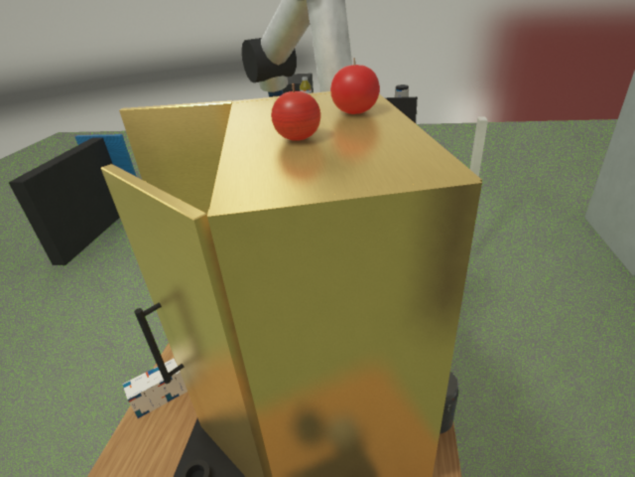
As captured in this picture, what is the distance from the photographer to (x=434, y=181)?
1.252ft

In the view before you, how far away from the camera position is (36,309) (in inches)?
94.44

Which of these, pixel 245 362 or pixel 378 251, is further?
pixel 245 362

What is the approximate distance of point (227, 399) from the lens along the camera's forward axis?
0.540 metres

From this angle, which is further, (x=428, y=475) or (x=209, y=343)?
(x=428, y=475)

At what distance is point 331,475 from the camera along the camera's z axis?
61.4 centimetres

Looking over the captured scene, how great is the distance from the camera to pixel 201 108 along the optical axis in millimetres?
721

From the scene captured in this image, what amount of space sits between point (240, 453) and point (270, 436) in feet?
0.425

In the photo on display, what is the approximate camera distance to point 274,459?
570 millimetres

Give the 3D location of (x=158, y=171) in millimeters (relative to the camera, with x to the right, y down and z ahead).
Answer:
(-319, -134, 790)

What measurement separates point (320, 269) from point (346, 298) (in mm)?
50

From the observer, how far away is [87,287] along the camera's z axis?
100.33 inches

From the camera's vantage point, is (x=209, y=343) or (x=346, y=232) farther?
(x=209, y=343)

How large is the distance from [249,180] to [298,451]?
0.400 meters

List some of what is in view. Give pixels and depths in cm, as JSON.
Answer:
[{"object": "box", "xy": [153, 390], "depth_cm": 78.8}]

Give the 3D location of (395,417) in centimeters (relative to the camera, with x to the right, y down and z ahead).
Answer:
(11.0, 25.2, 55.5)

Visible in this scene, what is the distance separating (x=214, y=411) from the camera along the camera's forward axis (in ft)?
2.059

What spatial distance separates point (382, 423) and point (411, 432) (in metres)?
0.056
